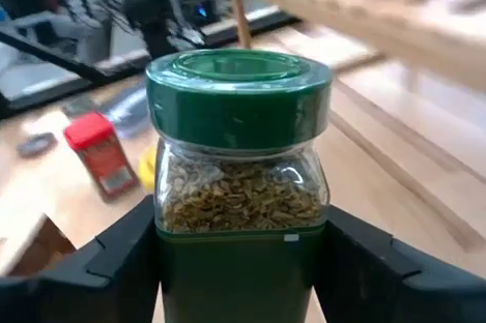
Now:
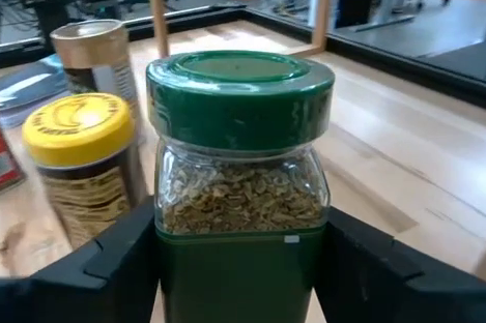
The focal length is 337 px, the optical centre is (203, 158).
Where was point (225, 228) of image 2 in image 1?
moved
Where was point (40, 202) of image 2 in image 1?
hidden
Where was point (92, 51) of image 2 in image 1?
hidden
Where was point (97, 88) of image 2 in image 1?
hidden
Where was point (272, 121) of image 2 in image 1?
on the gripper
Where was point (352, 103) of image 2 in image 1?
[443, 107]
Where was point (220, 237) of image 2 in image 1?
moved
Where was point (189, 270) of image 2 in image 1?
on the gripper
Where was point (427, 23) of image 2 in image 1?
out of view
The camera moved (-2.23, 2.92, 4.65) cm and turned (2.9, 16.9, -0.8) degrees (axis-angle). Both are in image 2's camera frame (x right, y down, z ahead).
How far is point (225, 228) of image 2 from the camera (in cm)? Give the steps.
Same point in image 1: it moved, so can't triangulate
Estimated depth ≈ 7.4 cm
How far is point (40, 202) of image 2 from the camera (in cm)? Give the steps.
Same point in image 1: hidden, so can't triangulate
Estimated depth ≈ 27.0 cm
